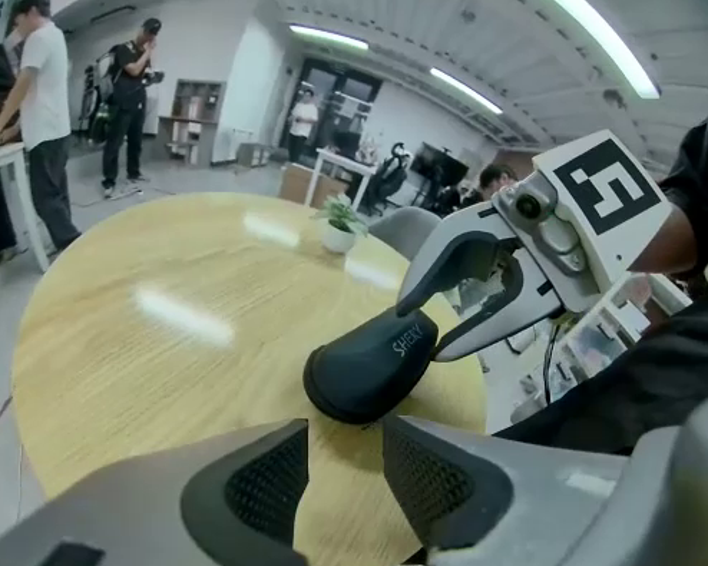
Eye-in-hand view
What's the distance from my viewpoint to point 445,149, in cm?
450.7 centimetres
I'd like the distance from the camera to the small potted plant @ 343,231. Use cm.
34.8 centimetres
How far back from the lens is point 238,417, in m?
0.127 metres
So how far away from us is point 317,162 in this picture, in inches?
85.1 inches
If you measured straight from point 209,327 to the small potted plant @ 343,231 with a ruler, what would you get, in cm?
24.3 centimetres
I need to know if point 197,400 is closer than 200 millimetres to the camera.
yes
